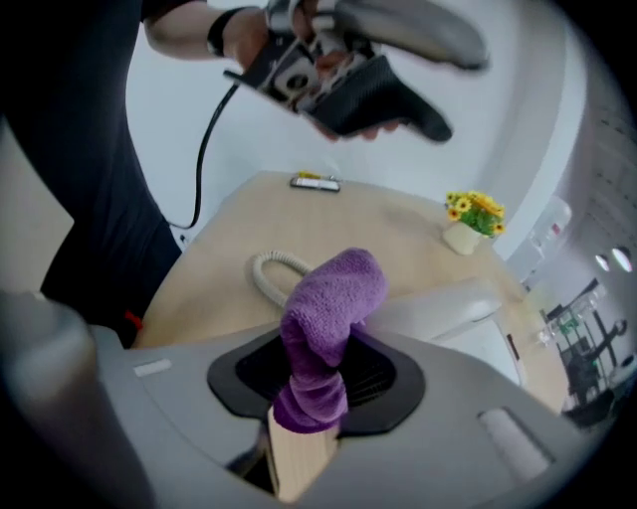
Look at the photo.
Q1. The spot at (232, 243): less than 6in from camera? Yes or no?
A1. no

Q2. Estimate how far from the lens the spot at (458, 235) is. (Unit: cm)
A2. It's about 32.5cm away.

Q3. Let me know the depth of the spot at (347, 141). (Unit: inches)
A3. The depth is 20.6in.

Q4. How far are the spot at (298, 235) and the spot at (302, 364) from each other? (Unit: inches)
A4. Close to 9.0in.

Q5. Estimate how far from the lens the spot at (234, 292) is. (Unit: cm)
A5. That's 17.7cm.

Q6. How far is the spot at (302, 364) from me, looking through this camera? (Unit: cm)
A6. That's 8.1cm.

